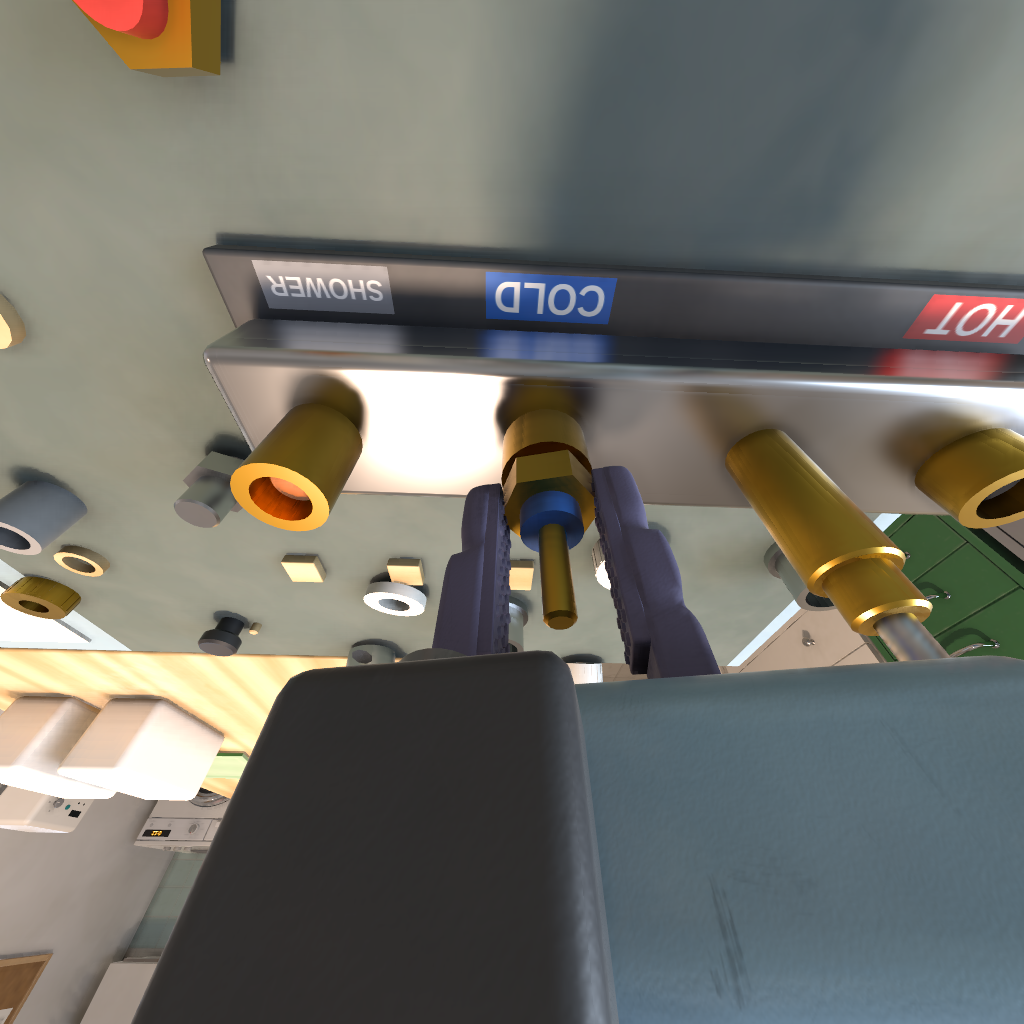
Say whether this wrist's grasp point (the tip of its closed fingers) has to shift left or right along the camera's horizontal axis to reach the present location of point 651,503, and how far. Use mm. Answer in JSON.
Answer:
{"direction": "right", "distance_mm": 60}

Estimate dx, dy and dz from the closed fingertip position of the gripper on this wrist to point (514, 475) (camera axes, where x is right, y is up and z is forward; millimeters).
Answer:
(2, 7, -12)

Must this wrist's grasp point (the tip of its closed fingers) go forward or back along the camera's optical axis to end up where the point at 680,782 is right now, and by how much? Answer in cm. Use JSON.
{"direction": "back", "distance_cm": 7.6}

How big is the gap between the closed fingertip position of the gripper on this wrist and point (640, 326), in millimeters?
86

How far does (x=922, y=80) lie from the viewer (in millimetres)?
104

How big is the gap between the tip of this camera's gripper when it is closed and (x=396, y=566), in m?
0.155

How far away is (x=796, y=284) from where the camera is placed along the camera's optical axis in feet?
0.428

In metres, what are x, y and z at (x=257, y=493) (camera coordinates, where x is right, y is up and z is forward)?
(-0.077, 0.006, 0.112)

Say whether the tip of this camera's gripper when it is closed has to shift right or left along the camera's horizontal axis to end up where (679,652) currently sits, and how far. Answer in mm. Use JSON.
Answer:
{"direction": "right", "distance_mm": 31}

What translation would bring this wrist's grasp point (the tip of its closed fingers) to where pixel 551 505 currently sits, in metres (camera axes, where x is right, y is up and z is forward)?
(0.012, -0.002, -0.019)

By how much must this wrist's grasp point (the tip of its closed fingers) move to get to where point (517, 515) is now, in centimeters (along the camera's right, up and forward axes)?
(0.3, -0.5, -0.8)

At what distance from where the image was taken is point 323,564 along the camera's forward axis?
258 mm

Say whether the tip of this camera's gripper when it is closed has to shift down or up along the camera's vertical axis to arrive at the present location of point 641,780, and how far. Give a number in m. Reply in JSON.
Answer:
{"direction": "down", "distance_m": 0.036}

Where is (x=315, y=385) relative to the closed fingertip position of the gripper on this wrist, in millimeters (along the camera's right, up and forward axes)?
(-63, 38, 2)

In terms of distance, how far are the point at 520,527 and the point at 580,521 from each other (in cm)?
1.7

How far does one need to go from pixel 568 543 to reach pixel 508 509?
0.066 feet

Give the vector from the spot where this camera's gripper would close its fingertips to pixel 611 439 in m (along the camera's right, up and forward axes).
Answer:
(0.037, 0.023, 0.015)

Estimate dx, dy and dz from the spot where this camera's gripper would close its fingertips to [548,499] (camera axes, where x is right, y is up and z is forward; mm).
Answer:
(11, 0, -17)

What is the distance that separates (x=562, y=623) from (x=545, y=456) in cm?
4.8

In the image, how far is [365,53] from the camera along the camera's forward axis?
4.00 inches
